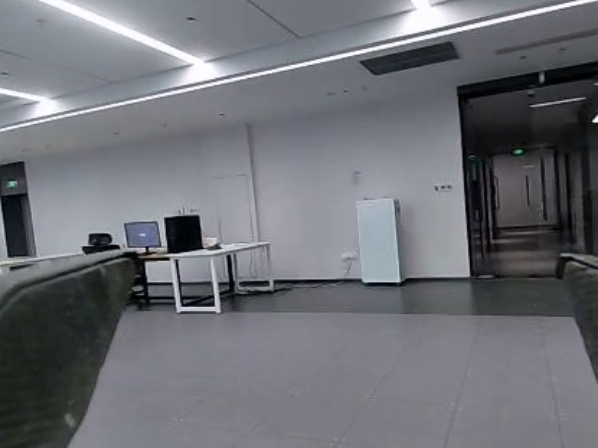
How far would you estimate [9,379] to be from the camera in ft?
0.232

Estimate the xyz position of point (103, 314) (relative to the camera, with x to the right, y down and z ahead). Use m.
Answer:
(-0.038, 0.018, 0.091)

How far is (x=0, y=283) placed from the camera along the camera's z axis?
2.79 inches

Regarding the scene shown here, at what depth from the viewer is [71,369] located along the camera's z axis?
0.273 feet

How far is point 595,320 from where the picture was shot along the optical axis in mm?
79

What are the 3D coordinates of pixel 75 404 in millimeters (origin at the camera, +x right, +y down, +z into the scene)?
(-41, 34, 87)

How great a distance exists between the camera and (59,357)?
8.0 centimetres

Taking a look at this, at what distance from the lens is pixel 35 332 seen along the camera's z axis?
0.242ft

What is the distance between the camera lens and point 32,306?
7.2cm

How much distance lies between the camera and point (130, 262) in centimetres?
10.7

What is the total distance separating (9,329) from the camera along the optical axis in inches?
2.72

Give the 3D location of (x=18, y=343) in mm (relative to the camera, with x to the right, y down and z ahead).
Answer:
(-42, 18, 71)
